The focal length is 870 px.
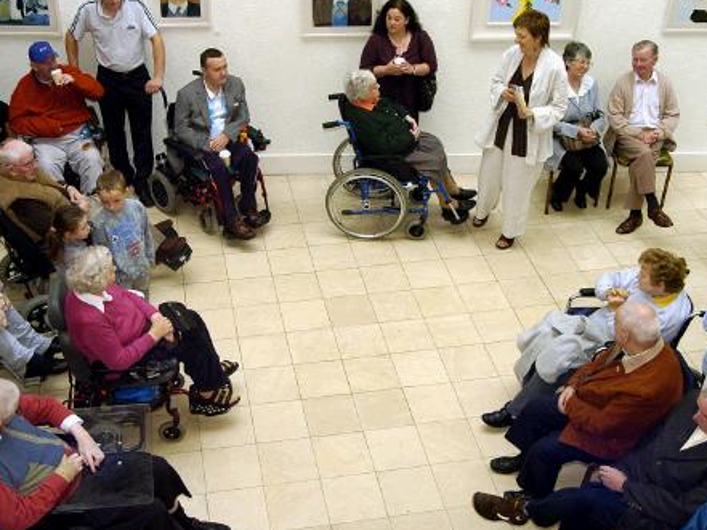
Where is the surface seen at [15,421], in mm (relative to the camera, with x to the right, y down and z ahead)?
(-1411, 657, 3574)

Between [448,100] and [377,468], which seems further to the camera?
[448,100]

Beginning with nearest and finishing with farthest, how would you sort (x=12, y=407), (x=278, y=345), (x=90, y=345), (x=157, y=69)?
1. (x=12, y=407)
2. (x=90, y=345)
3. (x=278, y=345)
4. (x=157, y=69)

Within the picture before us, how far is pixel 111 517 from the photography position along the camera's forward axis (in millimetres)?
3582

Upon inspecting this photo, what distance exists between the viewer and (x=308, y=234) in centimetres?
655

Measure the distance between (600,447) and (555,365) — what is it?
19.7 inches

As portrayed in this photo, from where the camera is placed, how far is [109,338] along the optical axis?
13.6 feet

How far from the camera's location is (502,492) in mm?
4545

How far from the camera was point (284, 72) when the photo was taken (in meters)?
6.83

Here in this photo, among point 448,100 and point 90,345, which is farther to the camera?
point 448,100

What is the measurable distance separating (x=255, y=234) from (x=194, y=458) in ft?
7.34

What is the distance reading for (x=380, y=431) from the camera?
4854mm

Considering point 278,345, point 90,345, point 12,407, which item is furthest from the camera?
point 278,345

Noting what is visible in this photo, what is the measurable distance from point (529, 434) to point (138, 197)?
385cm

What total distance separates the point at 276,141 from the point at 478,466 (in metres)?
3.50

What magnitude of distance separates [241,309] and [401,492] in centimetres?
179

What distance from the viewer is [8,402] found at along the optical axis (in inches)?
132

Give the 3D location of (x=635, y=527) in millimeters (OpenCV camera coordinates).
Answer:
(1153, 1077, 3696)

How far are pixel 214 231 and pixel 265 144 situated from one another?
76 centimetres

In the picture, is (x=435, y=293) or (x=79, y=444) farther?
(x=435, y=293)

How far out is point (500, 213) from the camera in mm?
6897

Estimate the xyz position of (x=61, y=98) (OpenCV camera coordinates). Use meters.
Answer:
(-2.12, -1.21, 6.18)

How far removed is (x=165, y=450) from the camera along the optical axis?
4.65 m
